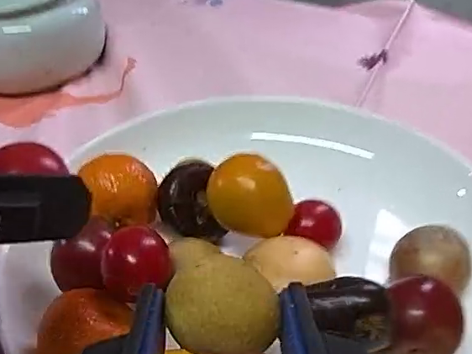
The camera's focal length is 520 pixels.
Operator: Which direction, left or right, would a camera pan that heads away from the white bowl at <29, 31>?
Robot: Right
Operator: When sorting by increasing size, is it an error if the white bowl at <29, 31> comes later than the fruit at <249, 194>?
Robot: No
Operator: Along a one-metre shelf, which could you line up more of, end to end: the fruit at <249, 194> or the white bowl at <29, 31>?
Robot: The fruit
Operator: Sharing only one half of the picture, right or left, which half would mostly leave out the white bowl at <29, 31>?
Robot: Right
